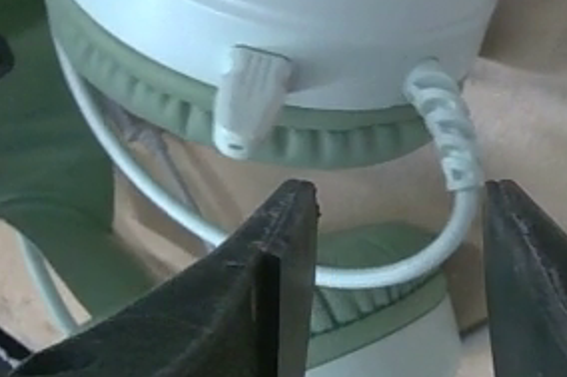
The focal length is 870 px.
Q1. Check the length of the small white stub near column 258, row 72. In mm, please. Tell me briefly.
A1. Somewhere around 20 mm.

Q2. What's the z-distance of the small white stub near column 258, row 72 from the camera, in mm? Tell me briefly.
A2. Roughly 162 mm from the viewpoint.

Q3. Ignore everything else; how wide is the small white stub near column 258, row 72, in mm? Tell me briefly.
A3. About 12 mm across.

